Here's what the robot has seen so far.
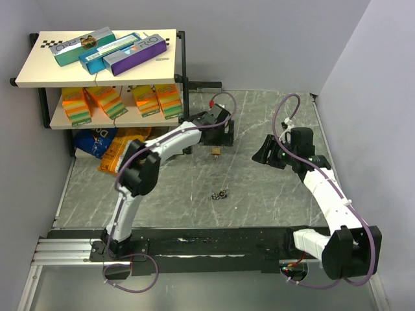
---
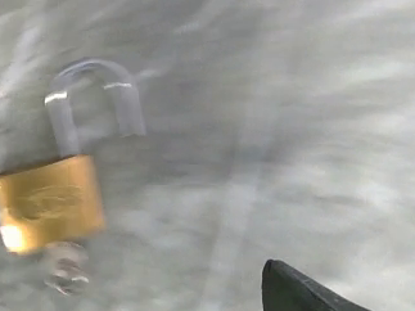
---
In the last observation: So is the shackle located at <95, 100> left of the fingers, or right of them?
It's left for the shackle located at <95, 100>.
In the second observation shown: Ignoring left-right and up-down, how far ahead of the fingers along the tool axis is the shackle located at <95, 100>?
7.8 cm forward.
